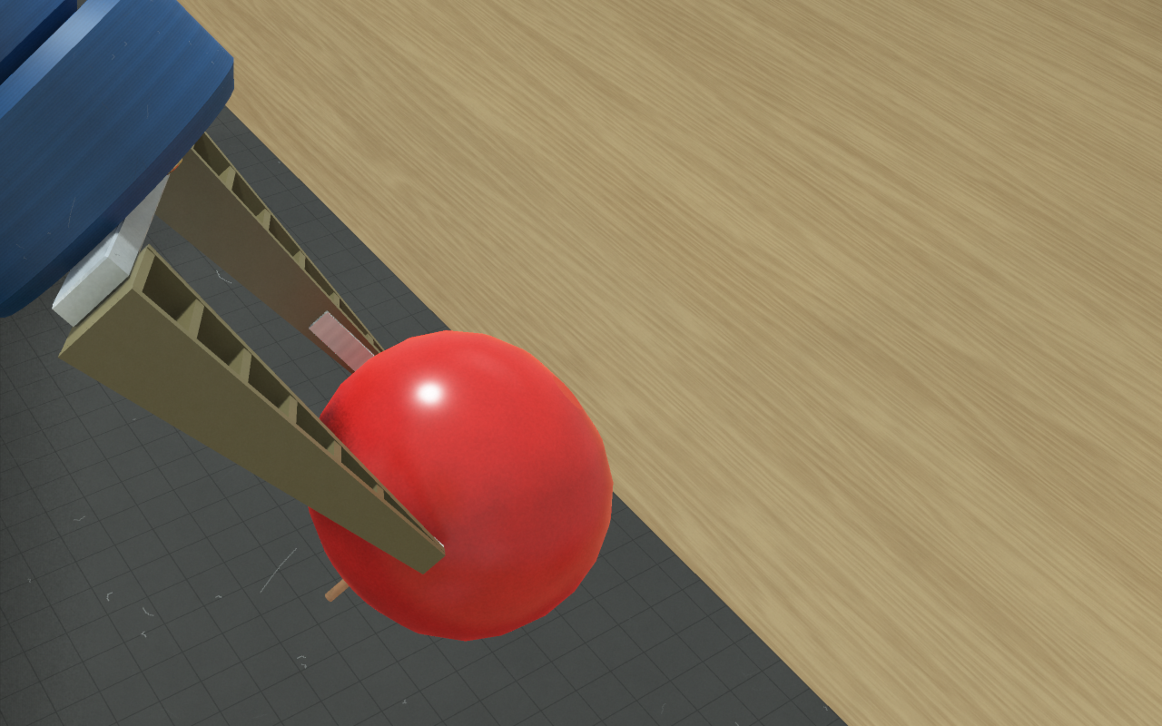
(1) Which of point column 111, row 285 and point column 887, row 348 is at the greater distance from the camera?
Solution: Point column 887, row 348
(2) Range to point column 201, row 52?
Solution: 0.29 m
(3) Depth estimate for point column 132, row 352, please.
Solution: 0.26 m
